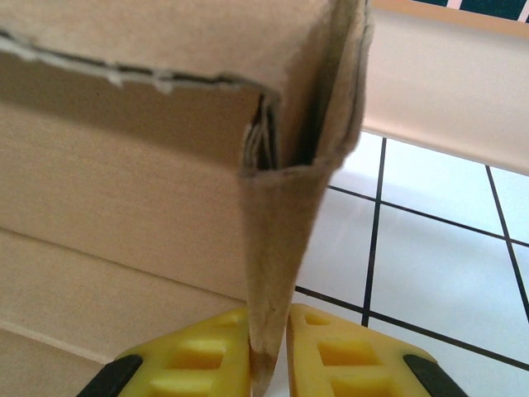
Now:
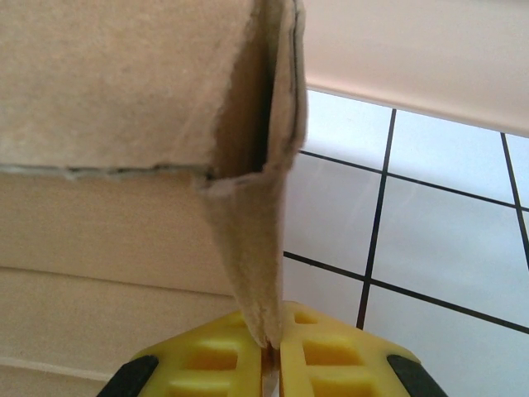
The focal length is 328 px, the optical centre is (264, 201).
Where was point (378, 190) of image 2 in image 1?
[373, 218]
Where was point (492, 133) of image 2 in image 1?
[477, 165]
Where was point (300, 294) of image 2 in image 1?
hidden
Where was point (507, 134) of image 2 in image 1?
[494, 168]
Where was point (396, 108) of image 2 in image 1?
[386, 137]
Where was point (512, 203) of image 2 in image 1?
[502, 234]
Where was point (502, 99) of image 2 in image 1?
[485, 134]
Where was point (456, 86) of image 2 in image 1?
[443, 119]
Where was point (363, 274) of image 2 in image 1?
[358, 304]
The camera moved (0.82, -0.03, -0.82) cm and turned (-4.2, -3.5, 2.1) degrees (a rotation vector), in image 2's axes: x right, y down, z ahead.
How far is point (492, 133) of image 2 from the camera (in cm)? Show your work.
Match in image 1: (477, 165)
Lens distortion: small
Without the rotation = (477, 165) rotated by (4.2, 3.5, -2.1) degrees = (508, 130)
Shift in x = 508 − 492 = 16 px
Pixels from centre = 508 − 264 = 244 px
Depth = (focal length × move right − pixels from centre × move ahead) ÷ shift = (328 × 0.82 − 244 × (-0.82)) ÷ 16 = (268.96 − (-200.08)) ÷ 16 = 469.04 ÷ 16 = 29.3 cm
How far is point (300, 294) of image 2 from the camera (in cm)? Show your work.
Match in image 1: hidden, so can't triangulate
Depth by eye ≈ 19.2 cm
